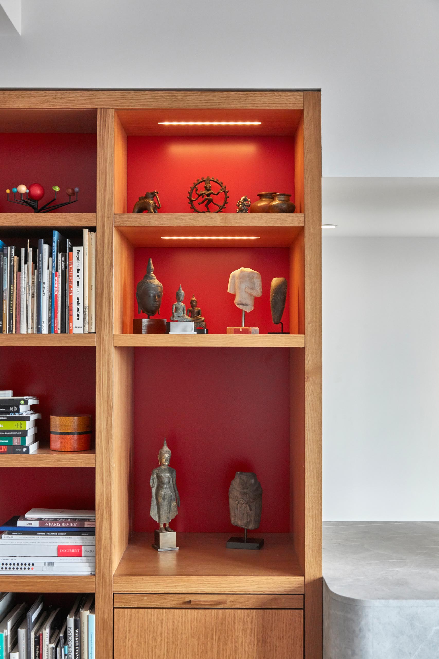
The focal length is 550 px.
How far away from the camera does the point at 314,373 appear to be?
188 cm

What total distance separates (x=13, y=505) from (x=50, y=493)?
0.52 ft

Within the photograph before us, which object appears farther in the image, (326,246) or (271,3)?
(326,246)

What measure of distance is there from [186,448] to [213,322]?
1.73ft

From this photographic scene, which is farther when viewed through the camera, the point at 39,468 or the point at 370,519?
the point at 370,519

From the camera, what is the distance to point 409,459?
264cm

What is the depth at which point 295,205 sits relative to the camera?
210cm

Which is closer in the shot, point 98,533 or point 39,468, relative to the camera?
point 98,533

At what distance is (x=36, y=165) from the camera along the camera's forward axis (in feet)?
7.29

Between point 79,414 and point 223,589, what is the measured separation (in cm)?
85

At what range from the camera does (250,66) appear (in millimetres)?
1903

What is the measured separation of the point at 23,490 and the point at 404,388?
1.77m

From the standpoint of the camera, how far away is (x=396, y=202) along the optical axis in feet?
7.40

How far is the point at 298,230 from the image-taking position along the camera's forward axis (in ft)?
6.46

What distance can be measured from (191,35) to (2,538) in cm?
187

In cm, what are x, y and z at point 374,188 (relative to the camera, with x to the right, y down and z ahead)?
(58, -53, 207)

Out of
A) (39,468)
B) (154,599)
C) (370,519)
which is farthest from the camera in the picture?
(370,519)

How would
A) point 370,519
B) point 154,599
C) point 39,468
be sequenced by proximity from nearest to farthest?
point 154,599
point 39,468
point 370,519

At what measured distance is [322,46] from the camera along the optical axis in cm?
191

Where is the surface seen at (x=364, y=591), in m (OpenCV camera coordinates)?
(0.44, 0.80, 1.68)

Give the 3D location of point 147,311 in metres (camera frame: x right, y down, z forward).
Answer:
(-0.26, -0.07, 2.01)

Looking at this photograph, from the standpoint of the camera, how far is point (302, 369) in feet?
6.36

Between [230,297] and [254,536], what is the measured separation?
969 millimetres
